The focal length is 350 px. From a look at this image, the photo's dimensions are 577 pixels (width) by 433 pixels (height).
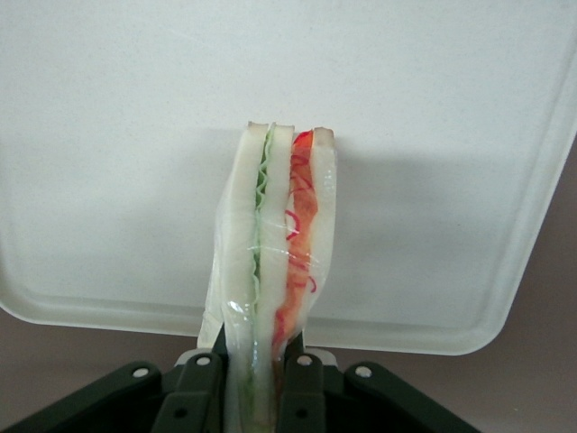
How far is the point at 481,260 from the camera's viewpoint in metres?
0.254

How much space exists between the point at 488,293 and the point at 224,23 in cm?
26.0

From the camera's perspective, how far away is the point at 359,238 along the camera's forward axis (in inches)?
9.70

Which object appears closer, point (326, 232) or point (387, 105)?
point (326, 232)

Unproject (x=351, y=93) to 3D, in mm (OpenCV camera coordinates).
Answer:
(37, -78, 213)

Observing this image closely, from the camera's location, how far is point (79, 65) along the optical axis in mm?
206

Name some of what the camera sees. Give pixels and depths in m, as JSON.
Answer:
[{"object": "sandwich", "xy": [275, 271], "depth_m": 0.131}, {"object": "tray", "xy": [109, 180], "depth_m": 0.230}]

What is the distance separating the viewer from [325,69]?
0.208 meters

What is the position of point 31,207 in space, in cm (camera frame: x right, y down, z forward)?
(-17.6, -1.0, 23.6)

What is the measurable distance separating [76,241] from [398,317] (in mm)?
244

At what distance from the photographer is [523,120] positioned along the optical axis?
0.219 meters

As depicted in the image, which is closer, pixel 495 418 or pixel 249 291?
pixel 249 291

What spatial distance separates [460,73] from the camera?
21.0cm

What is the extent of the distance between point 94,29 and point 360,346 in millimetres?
279

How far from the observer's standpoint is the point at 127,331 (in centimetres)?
27.3

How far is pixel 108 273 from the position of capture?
25.4 centimetres

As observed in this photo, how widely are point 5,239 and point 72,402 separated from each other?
205 millimetres

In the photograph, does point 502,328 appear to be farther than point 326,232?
Yes
